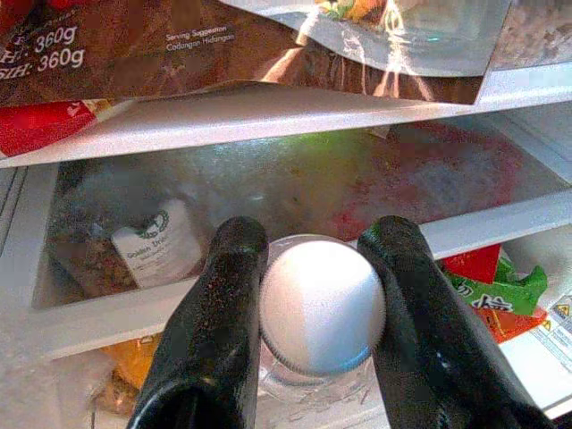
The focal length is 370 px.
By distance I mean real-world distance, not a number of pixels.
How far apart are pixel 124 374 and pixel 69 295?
150mm

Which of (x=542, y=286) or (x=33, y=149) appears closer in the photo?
(x=33, y=149)

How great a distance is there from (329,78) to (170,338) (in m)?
0.119

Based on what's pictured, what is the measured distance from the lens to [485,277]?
1.508ft

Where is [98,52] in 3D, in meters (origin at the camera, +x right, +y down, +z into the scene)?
(-0.067, -0.057, 0.127)

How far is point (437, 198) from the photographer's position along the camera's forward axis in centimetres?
43.8

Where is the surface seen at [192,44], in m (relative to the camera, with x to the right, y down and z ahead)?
(-0.035, -0.061, 0.131)

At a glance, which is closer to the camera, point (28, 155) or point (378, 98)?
point (28, 155)

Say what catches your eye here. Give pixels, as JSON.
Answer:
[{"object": "small clear jar", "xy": [321, 313]}]

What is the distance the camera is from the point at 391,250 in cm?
7.9

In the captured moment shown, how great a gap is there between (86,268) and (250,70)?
295 mm

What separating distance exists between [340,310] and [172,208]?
33.4 centimetres

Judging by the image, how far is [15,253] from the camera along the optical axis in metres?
0.297

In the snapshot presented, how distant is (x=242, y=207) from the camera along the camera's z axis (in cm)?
42.6

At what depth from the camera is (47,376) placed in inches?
9.95

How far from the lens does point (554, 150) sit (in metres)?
0.516

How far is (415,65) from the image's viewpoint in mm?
154

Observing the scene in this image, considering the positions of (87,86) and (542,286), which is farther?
(542,286)
